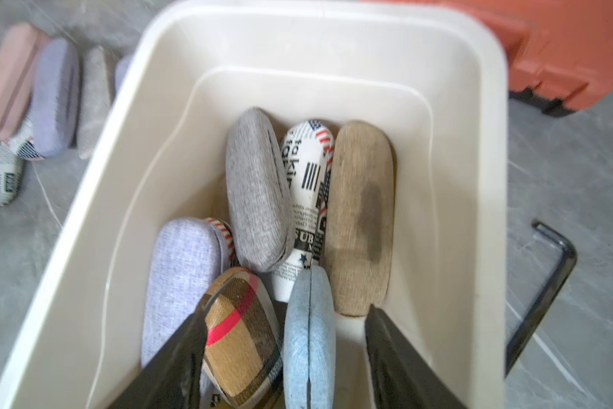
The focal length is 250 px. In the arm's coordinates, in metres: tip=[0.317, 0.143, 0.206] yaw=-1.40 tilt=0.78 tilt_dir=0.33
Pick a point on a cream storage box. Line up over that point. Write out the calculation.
Cream storage box: at (464, 123)
Where the gripper would land: (295, 304)
Offset right in the picture ~ 0.101 m
Offset up in the picture ~ 0.094 m
Picture right, in the arm's axes = (cos(yaw), sin(yaw)) = (cos(-1.40), sin(-1.40)) = (0.170, -0.985)
Picture up, in the arm's axes = (-sin(yaw), cos(yaw)) = (0.985, 0.170)
Move = offset right * picture right + offset up * picture up = 0.101 * (0.170, -0.985) + 0.094 * (0.985, 0.170) = (0.110, -0.084) m
Target = tip + move = (0.317, 0.143) + (0.110, -0.084) = (0.427, 0.059) m
Distance to move = sqrt(0.110**2 + (-0.084)**2) = 0.138 m
Already lined up (within 0.02 m)? 0.138 >= 0.02, so no
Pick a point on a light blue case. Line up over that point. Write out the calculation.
Light blue case: at (308, 341)
Where the gripper would land: (295, 304)
Offset right in the picture ~ 0.008 m
Offset up in the picture ~ -0.018 m
Picture right, in the arm's axes = (cos(yaw), sin(yaw)) = (cos(-1.40), sin(-1.40)) = (0.170, -0.985)
Picture up, in the arm's axes = (-sin(yaw), cos(yaw)) = (0.985, 0.170)
Move = offset right * picture right + offset up * picture up = 0.008 * (0.170, -0.985) + (-0.018) * (0.985, 0.170) = (-0.016, -0.011) m
Target = tip + move = (0.317, 0.143) + (-0.016, -0.011) = (0.301, 0.132) m
Distance to move = sqrt((-0.016)**2 + (-0.011)**2) = 0.019 m
Already lined up (within 0.02 m)? 0.019 < 0.02, so yes
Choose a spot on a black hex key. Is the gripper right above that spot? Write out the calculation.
Black hex key: at (545, 291)
Where the gripper would land: (295, 304)
Offset right in the picture ~ 0.236 m
Offset up in the picture ~ 0.002 m
Picture right, in the arm's axes = (cos(yaw), sin(yaw)) = (cos(-1.40), sin(-1.40)) = (0.170, -0.985)
Picture up, in the arm's axes = (-sin(yaw), cos(yaw)) = (0.985, 0.170)
Move = offset right * picture right + offset up * picture up = 0.236 * (0.170, -0.985) + 0.002 * (0.985, 0.170) = (0.042, -0.232) m
Target = tip + move = (0.317, 0.143) + (0.042, -0.232) = (0.359, -0.089) m
Distance to move = sqrt(0.042**2 + (-0.232)**2) = 0.236 m
Lined up (within 0.02 m)? 0.236 >= 0.02, so no
